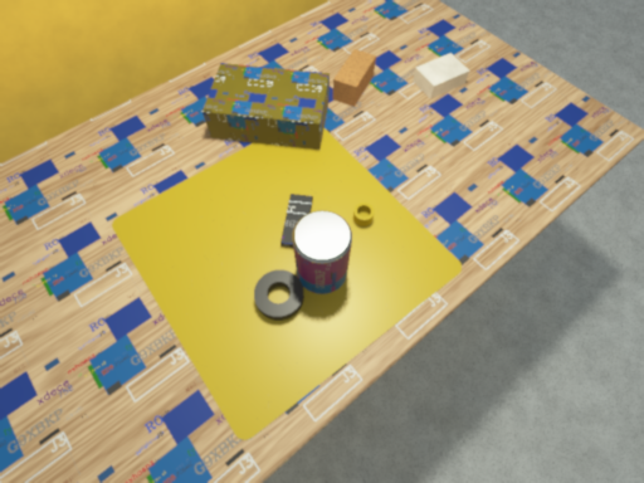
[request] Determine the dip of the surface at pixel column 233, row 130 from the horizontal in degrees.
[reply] 90
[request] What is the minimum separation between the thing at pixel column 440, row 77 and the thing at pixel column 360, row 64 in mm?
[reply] 76
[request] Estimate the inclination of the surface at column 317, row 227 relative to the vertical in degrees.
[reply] 90
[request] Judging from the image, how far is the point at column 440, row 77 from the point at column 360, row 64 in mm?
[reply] 149
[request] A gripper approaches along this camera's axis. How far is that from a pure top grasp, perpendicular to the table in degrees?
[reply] 28
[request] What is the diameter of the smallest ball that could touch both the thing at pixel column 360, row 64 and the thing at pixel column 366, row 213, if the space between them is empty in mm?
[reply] 224
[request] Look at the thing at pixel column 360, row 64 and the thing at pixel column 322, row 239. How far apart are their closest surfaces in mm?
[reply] 299
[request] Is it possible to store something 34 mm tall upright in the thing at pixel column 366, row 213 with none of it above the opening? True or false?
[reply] false
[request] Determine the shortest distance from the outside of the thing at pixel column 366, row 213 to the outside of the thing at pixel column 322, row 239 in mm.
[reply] 58
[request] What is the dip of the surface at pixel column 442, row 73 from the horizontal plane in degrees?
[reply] 1
